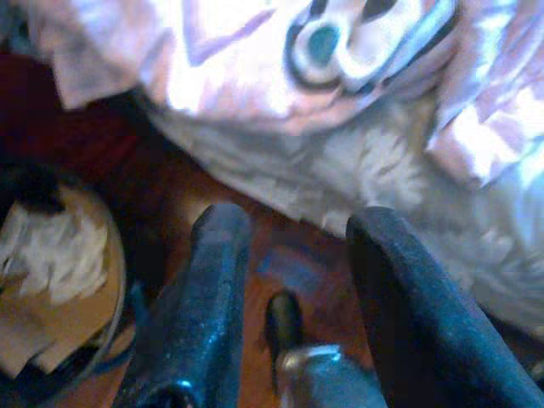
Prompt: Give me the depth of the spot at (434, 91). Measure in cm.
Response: 26.3 cm

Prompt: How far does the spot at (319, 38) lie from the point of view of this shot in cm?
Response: 23.0 cm

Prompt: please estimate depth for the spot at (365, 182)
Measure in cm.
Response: 32.6 cm

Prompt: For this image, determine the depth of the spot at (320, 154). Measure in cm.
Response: 33.1 cm

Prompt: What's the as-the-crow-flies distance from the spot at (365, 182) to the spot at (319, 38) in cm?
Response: 14.4 cm

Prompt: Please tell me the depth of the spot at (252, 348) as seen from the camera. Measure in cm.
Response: 66.0 cm

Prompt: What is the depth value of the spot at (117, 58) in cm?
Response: 24.1 cm

